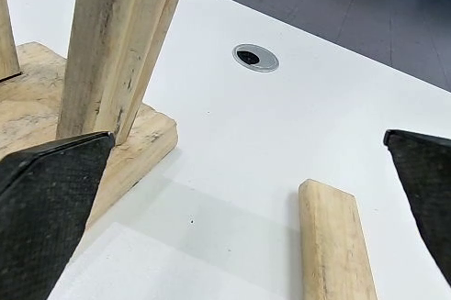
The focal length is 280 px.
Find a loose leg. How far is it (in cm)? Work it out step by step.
Position in the image: (336, 251)
Opposite edges: (301, 254), (367, 251)
Size in pixels = √((367 − 301)² + (254 − 251)²) = 66 px
Real size ≈ 3.8 cm
Distance = focal length × real size ÷ size in pixels = 280 × 3.8 ÷ 66 = 16.1 cm
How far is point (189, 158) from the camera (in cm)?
20.7
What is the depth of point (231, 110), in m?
0.258
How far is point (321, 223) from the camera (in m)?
0.170
